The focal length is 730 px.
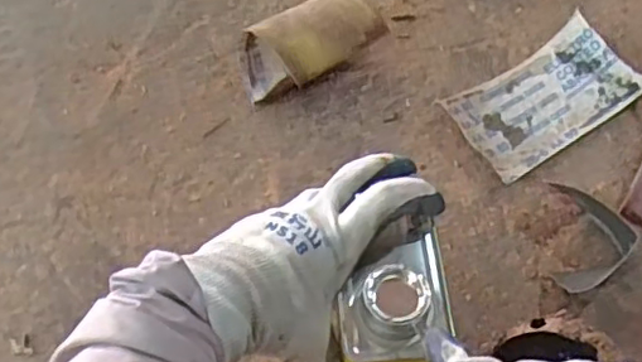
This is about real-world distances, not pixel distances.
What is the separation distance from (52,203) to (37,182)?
0.03 meters

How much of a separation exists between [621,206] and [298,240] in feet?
1.21

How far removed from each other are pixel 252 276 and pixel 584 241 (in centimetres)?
36.5

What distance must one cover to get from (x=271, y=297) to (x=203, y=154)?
32.7cm

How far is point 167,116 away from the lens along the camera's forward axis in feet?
2.30

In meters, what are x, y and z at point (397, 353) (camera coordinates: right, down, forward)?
(0.043, 0.097, 0.405)

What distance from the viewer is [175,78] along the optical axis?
72.4cm

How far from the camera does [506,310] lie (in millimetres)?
586

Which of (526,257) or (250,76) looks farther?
(250,76)

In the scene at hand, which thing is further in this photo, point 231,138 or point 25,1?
point 25,1

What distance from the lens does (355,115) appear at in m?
0.70

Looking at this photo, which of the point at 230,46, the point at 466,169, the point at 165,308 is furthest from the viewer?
the point at 230,46

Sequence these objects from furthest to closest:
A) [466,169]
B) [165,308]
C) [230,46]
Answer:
[230,46], [466,169], [165,308]

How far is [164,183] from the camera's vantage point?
2.170 ft

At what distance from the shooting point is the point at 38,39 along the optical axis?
74.0cm

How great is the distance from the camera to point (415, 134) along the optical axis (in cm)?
69.5

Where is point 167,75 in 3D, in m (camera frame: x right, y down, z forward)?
(-0.151, -0.104, 0.726)

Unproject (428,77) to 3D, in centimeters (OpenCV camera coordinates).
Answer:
(10.6, -10.2, 73.0)

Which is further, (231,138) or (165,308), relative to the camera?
(231,138)

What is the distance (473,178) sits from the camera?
0.67 m

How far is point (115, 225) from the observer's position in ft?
2.08

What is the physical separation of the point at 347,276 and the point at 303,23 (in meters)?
0.34

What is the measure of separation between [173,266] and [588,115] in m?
0.50
